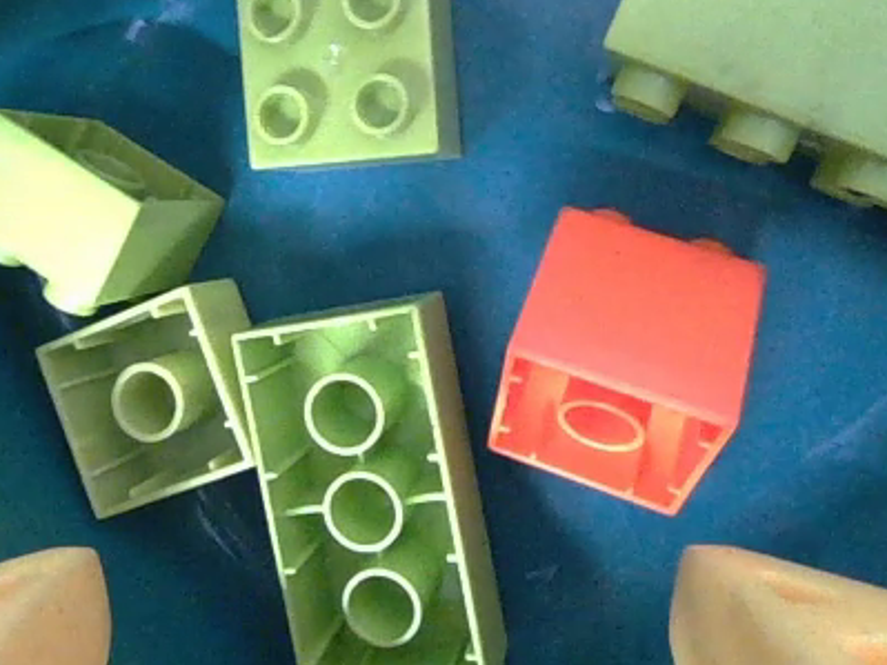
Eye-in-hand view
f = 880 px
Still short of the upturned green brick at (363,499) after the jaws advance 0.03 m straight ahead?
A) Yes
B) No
A

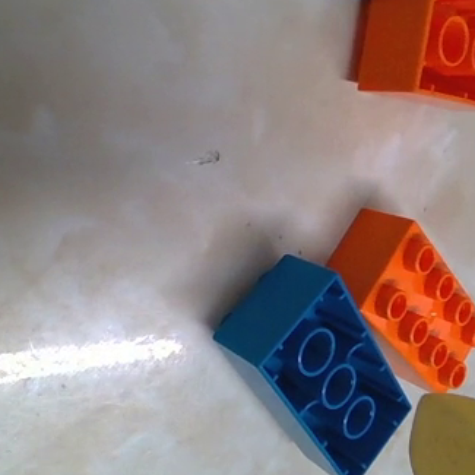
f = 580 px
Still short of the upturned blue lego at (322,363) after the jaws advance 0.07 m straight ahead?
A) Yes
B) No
B

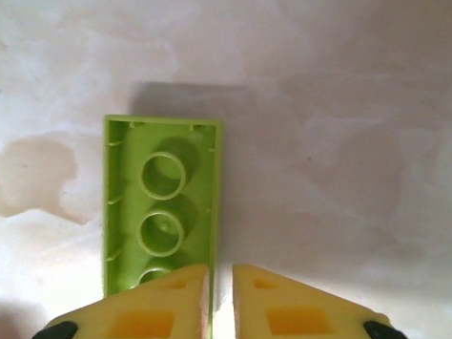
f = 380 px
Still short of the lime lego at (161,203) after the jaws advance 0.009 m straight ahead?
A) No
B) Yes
B

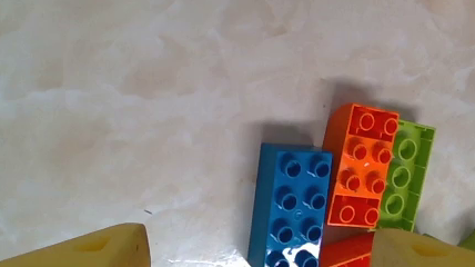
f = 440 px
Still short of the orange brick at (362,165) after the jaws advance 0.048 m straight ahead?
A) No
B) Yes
B

